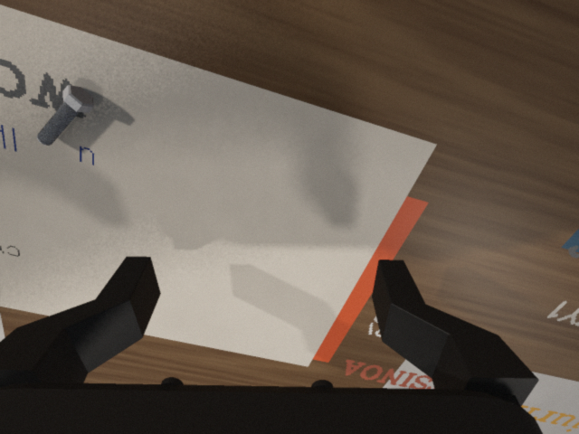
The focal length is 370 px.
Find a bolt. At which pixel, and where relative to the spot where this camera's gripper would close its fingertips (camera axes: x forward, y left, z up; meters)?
(66, 113), offset (-0.019, 0.061, 0.055)

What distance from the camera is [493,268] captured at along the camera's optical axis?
158 millimetres

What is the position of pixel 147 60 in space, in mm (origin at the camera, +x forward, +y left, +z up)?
(112, 43, 48)

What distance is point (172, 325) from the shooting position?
0.181m

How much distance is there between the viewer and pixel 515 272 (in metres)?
0.160

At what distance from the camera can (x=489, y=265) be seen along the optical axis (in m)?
0.157

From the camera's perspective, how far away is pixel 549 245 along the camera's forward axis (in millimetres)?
151

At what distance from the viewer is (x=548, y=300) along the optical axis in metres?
0.169

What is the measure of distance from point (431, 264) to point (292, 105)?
90mm

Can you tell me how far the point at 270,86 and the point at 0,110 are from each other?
9.0 centimetres

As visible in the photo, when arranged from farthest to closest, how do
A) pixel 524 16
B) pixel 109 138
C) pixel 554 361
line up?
pixel 554 361
pixel 109 138
pixel 524 16

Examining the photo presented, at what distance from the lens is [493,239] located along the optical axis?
149mm

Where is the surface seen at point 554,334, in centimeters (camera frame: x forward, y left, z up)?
(18.3, -13.1, -5.8)

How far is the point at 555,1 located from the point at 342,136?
0.069 metres

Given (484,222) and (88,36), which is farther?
(484,222)

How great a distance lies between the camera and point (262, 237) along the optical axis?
15.0 centimetres

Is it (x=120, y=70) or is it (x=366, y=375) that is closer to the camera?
(x=120, y=70)

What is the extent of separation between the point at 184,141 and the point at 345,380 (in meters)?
0.157
